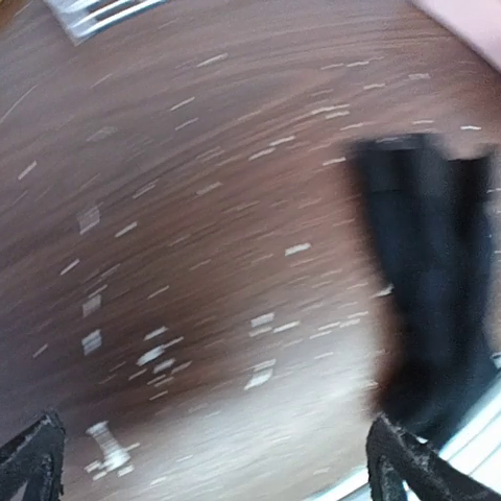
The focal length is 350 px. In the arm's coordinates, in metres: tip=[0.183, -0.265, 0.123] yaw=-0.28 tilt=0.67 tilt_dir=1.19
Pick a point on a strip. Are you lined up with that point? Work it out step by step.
Strip: at (434, 282)
Where the gripper would land if it went straight down: (203, 388)
Gap right in the image: about 0.167 m
Gap up in the image: about 0.064 m
Image right, in the arm's axes = (cos(yaw), sin(yaw)) = (cos(-0.28), sin(-0.28)) = (0.961, -0.276)
Image up, in the arm's axes = (-sin(yaw), cos(yaw)) = (0.276, 0.961)
Move = gap right * image right + gap up * image up = 0.167 * (0.961, -0.276) + 0.064 * (0.276, 0.961) = (0.178, 0.015) m
Goal = tip + move = (0.183, -0.265) + (0.178, 0.015) = (0.361, -0.250) m
Distance to move = sqrt(0.178^2 + 0.015^2) = 0.179 m
Lined up (within 0.02 m)? 0.179 >= 0.02, so no
